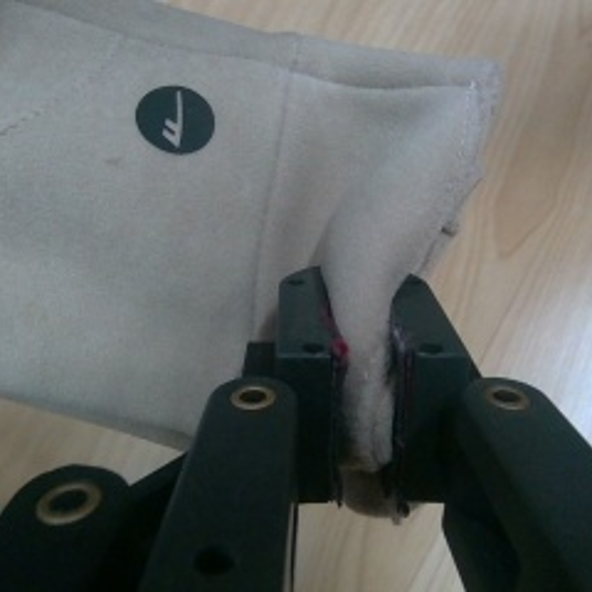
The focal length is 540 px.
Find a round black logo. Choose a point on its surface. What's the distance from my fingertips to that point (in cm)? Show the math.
Where the fingertips would meet: at (344, 332), depth ~ 11.4 cm
Round black logo: at (173, 114), depth ~ 15.4 cm
Ahead = object depth - fingertip depth = 15.4 - 11.4 = 4.0 cm
Right of the fingertips ~ -4.5 cm
Down from the fingertips ~ -6.0 cm
Straight-line distance = sqrt(ahead**2 + right**2 + down**2) = sqrt(4.0**2 + (-4.5)**2 + (-6.0)**2) = 8.5 cm
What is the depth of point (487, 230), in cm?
22.4
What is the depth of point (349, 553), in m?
0.18
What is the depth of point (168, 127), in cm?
15.2
